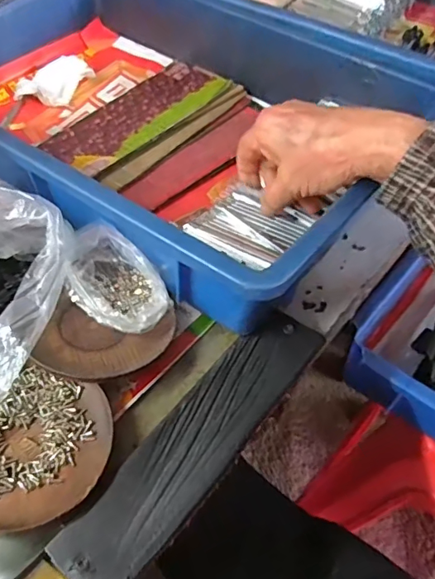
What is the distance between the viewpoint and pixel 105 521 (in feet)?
0.880

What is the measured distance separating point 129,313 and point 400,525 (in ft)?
2.587

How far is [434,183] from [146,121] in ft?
0.937

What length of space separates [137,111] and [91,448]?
1.129 ft

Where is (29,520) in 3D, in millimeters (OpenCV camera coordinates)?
(-108, 133, 259)

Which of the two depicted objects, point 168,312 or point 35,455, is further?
point 168,312

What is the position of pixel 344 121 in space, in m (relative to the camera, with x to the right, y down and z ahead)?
(0.078, -0.104, 0.333)

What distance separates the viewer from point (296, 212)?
416mm

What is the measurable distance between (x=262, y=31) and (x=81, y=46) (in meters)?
0.224

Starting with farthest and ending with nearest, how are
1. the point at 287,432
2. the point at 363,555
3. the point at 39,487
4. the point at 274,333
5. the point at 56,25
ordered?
the point at 287,432 > the point at 56,25 > the point at 363,555 > the point at 274,333 > the point at 39,487

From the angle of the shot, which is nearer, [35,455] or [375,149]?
[35,455]

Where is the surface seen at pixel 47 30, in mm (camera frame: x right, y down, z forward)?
(-193, -288, 569)

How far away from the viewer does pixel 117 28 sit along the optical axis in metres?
0.611

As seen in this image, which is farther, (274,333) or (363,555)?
(363,555)

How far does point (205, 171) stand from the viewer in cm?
46.9

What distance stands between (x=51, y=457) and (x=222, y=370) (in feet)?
0.414

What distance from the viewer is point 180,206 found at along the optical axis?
1.432 feet

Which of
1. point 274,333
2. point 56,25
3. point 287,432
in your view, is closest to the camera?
point 274,333

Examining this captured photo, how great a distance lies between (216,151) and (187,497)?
0.326 metres

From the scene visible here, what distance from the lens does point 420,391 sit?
0.422 metres

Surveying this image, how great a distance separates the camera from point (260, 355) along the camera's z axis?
1.135ft

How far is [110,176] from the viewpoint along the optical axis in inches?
17.34

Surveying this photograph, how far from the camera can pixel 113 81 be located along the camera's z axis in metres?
0.558
